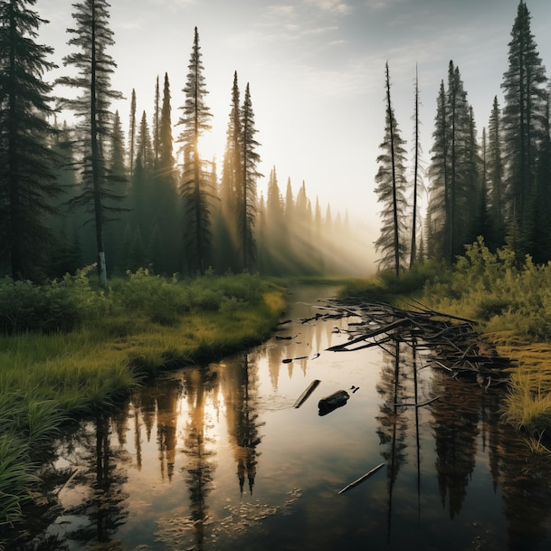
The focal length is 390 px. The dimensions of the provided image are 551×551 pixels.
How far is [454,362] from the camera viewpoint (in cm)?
1032

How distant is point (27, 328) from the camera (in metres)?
10.4

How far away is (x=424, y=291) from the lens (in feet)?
75.5

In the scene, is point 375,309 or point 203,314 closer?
point 203,314

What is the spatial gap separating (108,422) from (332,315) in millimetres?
14839

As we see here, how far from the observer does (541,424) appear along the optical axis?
6042 mm

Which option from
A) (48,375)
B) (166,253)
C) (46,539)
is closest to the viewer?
(46,539)

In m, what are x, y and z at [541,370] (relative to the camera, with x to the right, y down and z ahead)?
(5.63, 2.01, 8.20)

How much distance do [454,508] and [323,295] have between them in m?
29.7

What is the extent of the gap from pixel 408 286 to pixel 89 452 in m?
24.3

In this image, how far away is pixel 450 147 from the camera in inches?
1481

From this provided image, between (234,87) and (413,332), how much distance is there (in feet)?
114

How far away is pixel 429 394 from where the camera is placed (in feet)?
26.9

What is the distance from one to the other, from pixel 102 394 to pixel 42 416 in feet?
4.62

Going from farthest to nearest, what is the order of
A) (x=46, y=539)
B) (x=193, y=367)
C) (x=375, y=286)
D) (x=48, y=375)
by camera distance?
(x=375, y=286) → (x=193, y=367) → (x=48, y=375) → (x=46, y=539)

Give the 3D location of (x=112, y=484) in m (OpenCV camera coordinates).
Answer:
(-2.02, 2.59, 4.80)

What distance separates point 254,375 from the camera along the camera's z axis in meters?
9.90

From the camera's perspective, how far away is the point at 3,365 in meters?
7.33

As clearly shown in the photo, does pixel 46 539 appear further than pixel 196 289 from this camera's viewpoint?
No

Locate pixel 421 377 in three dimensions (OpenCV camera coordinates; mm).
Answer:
(3567, 2504, 9480)

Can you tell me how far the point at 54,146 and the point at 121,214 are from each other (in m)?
12.4

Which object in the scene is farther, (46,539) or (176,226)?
(176,226)

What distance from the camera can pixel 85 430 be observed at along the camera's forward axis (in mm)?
6414
